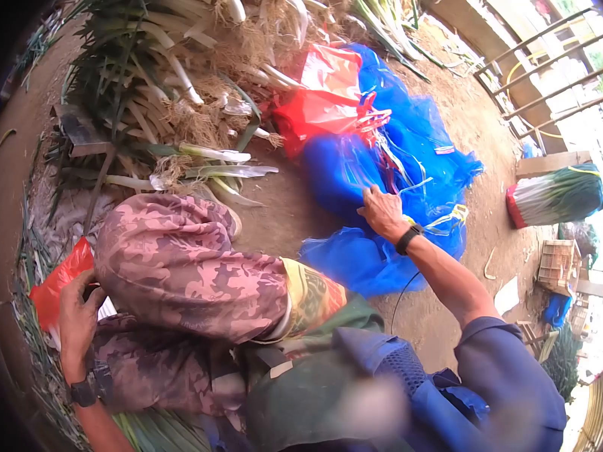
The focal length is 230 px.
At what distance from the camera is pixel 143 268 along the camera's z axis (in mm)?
193

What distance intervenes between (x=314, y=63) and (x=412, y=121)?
404 millimetres

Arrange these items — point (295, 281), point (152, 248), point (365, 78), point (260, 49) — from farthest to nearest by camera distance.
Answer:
point (365, 78) > point (260, 49) > point (295, 281) > point (152, 248)

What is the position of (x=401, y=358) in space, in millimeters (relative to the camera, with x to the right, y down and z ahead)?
(114, 156, 221)

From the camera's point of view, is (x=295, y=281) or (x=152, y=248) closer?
(x=152, y=248)

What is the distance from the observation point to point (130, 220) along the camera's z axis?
0.21m

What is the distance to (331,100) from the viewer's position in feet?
2.06

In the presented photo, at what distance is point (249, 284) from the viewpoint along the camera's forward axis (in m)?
0.29

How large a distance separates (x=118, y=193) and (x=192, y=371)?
2.288ft

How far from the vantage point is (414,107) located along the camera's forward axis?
0.73 meters

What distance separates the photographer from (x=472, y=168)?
2.523 ft

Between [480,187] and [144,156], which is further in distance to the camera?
[480,187]

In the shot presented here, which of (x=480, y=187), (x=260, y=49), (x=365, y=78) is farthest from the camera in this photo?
(x=480, y=187)

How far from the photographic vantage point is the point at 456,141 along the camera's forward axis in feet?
2.78

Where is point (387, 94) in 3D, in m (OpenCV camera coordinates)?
(0.316, -0.505, 0.733)

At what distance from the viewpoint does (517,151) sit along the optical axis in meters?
0.96

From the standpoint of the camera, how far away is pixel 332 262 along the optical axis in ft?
2.14

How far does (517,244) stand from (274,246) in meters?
1.49

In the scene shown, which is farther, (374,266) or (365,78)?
(365,78)

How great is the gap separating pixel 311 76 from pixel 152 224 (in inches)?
22.68

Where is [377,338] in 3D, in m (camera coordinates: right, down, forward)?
(0.097, 0.148, 0.265)

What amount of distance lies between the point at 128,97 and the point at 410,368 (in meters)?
0.88

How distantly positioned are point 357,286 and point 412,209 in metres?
0.28
